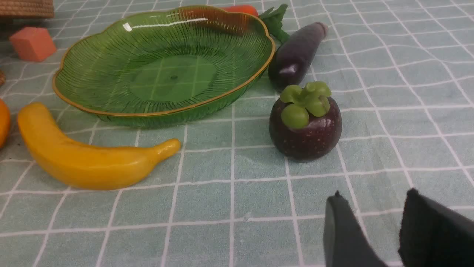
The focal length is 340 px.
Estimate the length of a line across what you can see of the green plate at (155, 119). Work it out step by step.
Actual span ≈ 23.9 cm
Edge pixels: (52, 84), (275, 51)
Span in the image = √((275 - 52)² + (84 - 51)²) = 225 px
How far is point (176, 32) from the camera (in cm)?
47.7
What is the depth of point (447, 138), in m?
0.30
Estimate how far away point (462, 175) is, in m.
0.27
